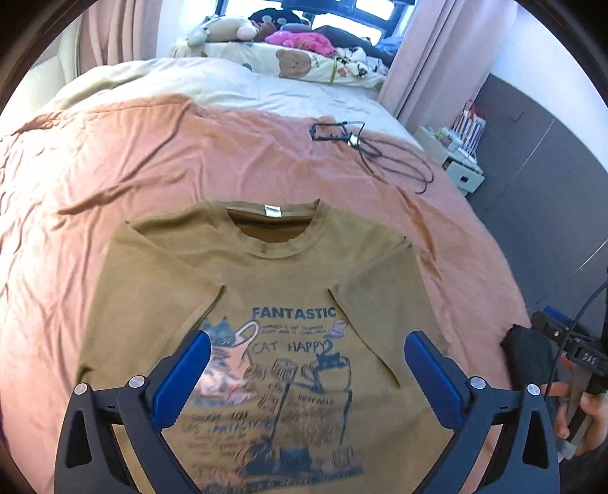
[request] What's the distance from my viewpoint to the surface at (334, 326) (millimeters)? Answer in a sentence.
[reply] The camera sees the surface at (334, 326) at a depth of 301 millimeters.
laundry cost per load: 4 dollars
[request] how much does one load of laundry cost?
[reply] 4 dollars
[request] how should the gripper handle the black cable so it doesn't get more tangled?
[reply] pinch it near one end and lift it slowly so the loops can fall loose.
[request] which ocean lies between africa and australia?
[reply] the indian ocean lies between africa and australia.
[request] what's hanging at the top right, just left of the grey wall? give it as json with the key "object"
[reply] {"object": "curtain"}
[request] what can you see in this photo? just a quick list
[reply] bed, printed top, cable, stuffed toys, curtains, gripper fingers, a hand
